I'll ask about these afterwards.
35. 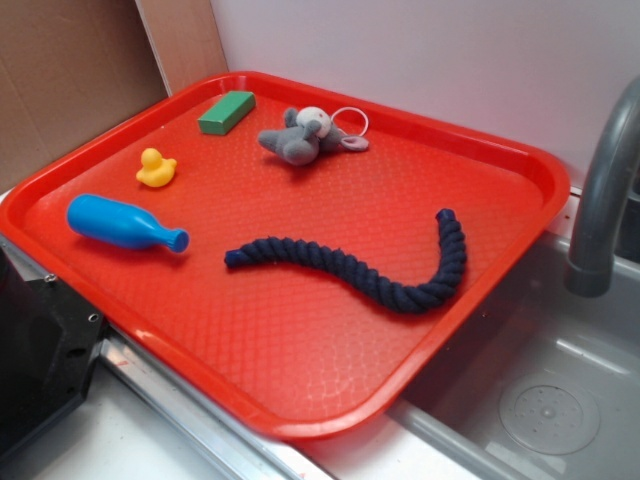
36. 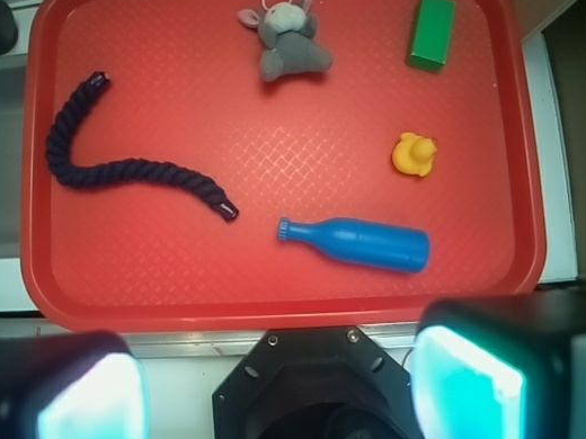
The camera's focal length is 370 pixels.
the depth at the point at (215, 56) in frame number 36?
Judging by eye, the point at (215, 56) in frame number 36 is 29.9 cm from the camera.
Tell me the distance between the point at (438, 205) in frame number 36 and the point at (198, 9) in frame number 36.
Taking depth into account, the point at (438, 205) in frame number 36 and the point at (198, 9) in frame number 36 are 25.4 cm apart.
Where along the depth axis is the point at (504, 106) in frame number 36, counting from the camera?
Seen from the camera, the point at (504, 106) in frame number 36 lies at a depth of 30.7 cm.
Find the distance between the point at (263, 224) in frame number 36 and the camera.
The distance from the camera to the point at (263, 224) in frame number 36 is 28.9 cm.
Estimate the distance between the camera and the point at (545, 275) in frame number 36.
The distance from the camera to the point at (545, 275) in frame number 36 is 30.2 cm.
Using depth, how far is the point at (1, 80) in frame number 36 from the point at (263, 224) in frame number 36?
Measured point to point, the point at (1, 80) in frame number 36 and the point at (263, 224) in frame number 36 are 26.0 cm apart.
